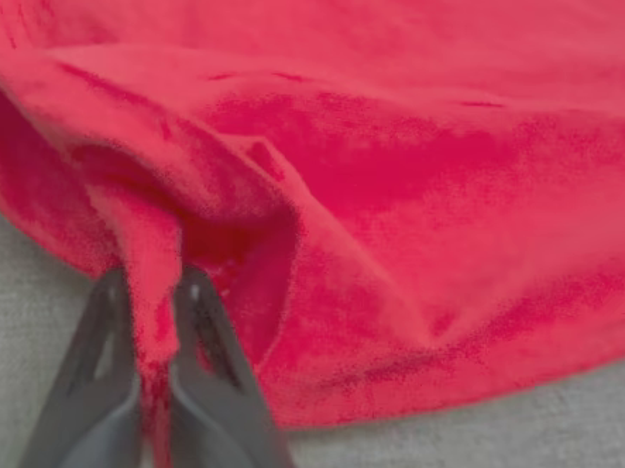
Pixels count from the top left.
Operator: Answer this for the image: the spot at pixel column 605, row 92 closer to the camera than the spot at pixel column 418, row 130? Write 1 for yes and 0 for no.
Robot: 0
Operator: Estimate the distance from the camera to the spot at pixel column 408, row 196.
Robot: 15.6 centimetres
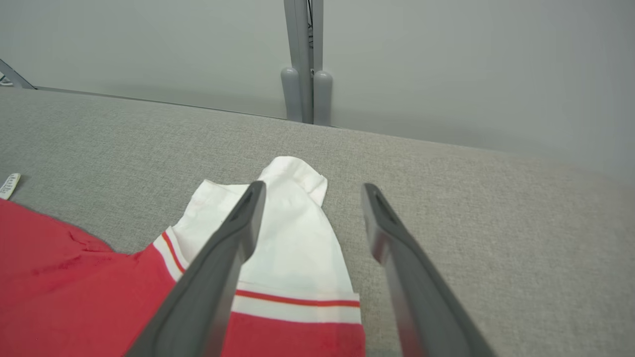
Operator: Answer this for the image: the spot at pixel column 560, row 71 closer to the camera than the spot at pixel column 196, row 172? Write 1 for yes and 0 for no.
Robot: 0
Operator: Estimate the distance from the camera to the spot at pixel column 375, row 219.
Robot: 8.4 centimetres
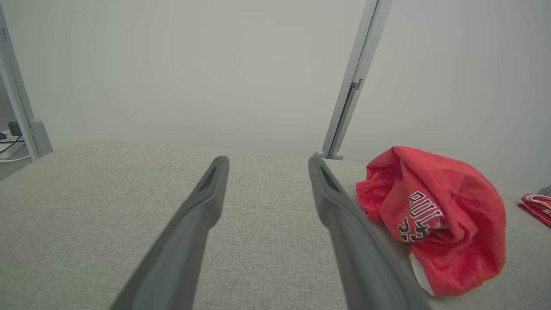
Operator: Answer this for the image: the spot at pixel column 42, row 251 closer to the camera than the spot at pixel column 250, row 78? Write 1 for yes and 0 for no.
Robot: 1
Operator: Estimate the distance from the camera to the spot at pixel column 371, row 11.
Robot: 55.5 centimetres
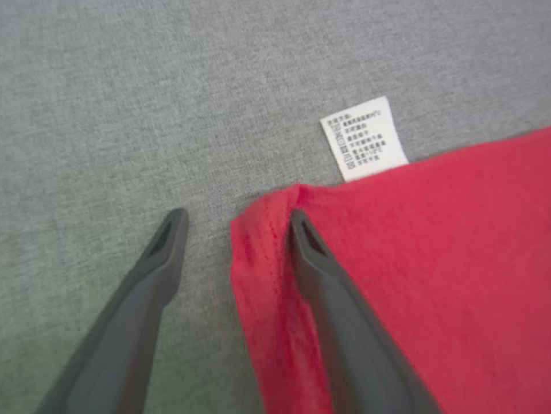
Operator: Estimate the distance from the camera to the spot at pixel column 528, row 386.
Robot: 10.2 centimetres
